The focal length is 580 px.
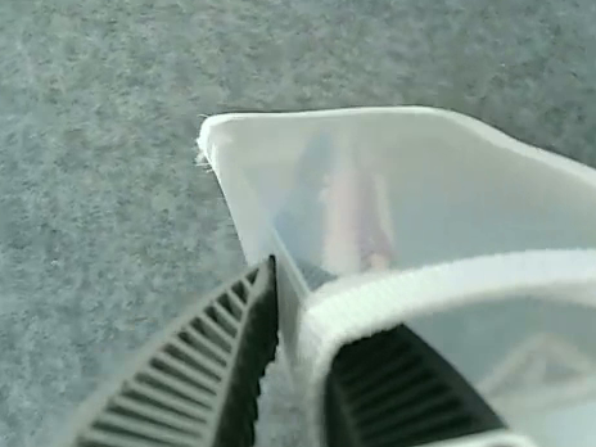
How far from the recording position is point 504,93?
0.939ft

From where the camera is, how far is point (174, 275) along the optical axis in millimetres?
281

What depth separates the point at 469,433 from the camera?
8.1cm

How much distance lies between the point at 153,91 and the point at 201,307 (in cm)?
19.5

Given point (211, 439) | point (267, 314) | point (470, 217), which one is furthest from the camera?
point (470, 217)

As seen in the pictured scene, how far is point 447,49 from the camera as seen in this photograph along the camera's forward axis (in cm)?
28.8

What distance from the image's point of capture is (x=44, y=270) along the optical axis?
28.3 cm

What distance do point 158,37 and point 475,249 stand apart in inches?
7.19

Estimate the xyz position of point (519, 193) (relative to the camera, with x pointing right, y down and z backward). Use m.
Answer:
(0.106, -0.014, -0.269)

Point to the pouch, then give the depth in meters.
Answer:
[443, 195], 0.264 meters

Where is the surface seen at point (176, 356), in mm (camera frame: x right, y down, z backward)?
(-21, 23, -103)

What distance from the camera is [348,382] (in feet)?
0.31

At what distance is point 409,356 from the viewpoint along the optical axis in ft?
0.32

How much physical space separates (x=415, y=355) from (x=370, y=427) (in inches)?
0.63

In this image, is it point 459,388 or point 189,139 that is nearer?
point 459,388

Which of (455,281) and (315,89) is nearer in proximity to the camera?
(455,281)

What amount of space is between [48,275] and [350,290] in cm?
21.9

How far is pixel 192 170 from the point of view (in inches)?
11.13
